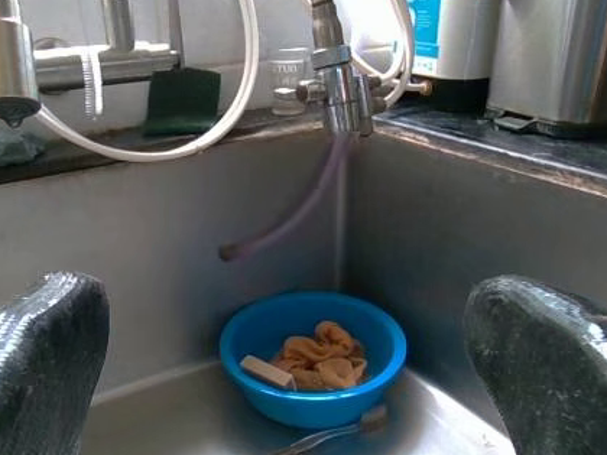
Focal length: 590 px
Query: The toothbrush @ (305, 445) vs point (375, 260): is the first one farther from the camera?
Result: No.
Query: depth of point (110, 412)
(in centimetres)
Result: 50.8cm.
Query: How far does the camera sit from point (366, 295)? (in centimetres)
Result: 58.9cm.
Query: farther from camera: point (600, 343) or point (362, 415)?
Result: Point (362, 415).
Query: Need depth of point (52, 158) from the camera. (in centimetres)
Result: 43.1cm.
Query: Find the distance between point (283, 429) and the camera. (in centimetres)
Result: 49.6cm.
